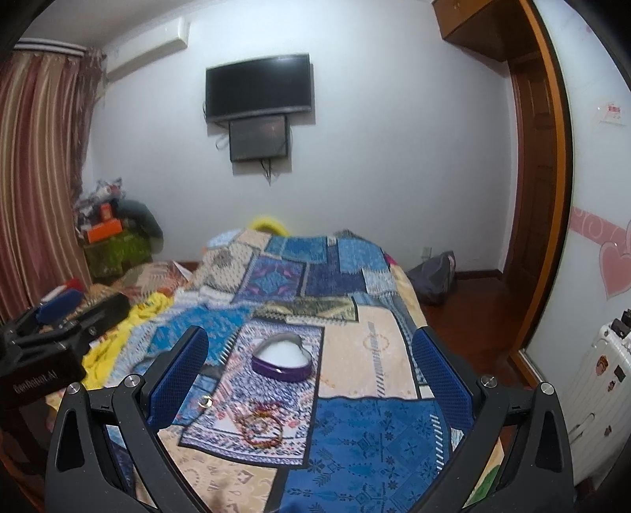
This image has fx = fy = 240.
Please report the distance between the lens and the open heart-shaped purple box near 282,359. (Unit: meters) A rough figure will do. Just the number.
0.38
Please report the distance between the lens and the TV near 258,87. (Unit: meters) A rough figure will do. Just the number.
1.27
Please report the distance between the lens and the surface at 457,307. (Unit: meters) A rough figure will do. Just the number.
1.48
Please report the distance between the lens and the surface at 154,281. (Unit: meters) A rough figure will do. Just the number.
1.09
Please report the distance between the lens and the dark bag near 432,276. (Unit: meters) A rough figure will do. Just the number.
1.47
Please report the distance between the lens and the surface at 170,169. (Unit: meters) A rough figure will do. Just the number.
1.55
